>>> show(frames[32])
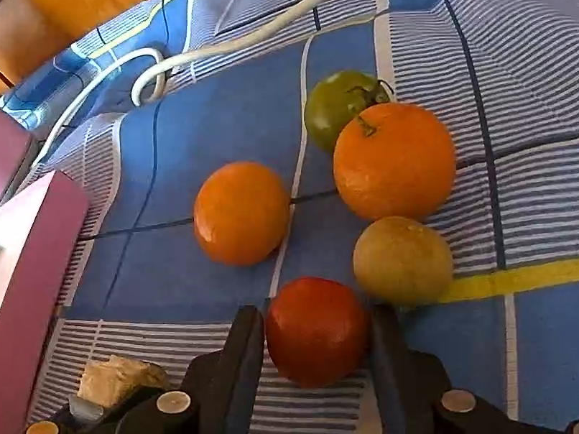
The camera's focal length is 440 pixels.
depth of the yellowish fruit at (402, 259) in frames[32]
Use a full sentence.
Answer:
From where the picture was taken, the yellowish fruit at (402, 259) in frames[32] is about 4.5 in away.
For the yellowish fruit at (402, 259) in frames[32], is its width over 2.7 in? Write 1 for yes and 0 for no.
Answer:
0
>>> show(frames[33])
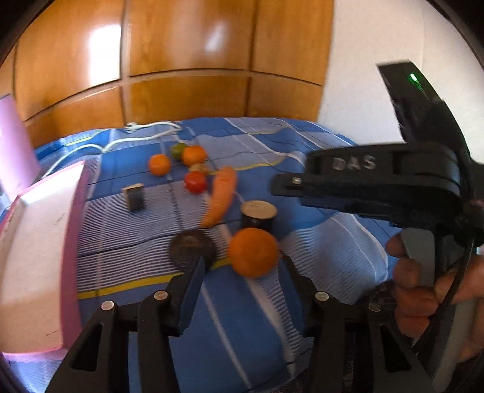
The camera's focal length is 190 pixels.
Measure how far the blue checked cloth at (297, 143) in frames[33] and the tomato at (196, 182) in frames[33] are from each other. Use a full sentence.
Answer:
The distance separating the blue checked cloth at (297, 143) in frames[33] and the tomato at (196, 182) in frames[33] is roughly 10.2 in.
